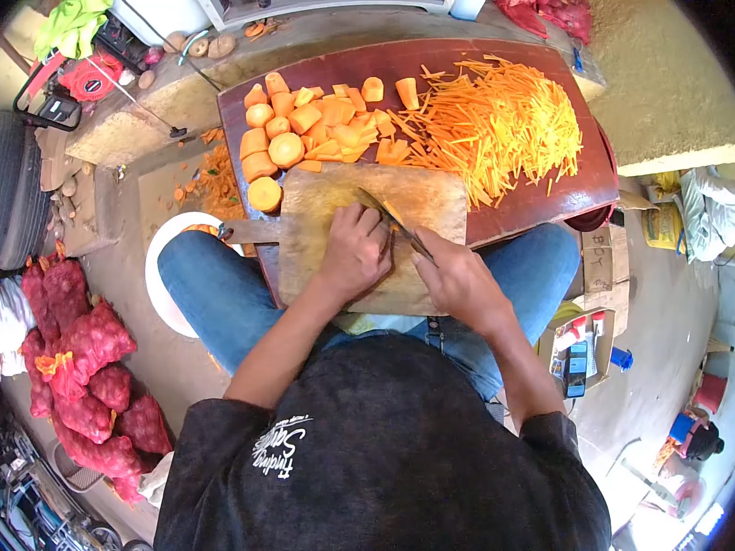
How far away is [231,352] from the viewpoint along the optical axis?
39.5cm

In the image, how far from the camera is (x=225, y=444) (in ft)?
0.752

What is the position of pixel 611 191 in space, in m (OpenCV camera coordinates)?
(0.613, -0.218, 0.481)

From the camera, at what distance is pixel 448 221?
17.09 inches

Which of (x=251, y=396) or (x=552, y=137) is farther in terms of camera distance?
(x=552, y=137)

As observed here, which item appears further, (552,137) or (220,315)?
(552,137)

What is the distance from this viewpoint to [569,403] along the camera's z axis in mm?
580

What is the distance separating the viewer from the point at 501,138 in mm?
409

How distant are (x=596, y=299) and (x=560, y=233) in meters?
0.910

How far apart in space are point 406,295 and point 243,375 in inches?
10.87

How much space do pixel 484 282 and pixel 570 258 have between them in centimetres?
24.8

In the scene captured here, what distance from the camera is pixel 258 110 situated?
37.6 centimetres

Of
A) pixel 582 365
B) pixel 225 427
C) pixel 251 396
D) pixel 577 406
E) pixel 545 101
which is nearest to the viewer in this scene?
pixel 225 427

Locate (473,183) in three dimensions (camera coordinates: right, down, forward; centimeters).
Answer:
(18.6, -16.1, 45.0)

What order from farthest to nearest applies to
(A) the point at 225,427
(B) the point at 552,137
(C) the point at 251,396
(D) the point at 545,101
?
(B) the point at 552,137, (D) the point at 545,101, (C) the point at 251,396, (A) the point at 225,427

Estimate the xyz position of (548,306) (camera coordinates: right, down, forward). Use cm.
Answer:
(31.5, 4.9, 41.2)

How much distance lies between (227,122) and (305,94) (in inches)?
6.01

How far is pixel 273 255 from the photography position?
449 mm

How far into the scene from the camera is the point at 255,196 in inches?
15.52

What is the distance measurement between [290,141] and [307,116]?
0.049 meters

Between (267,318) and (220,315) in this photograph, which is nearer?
(220,315)

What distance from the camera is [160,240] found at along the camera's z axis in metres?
0.692

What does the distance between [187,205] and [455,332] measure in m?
0.923
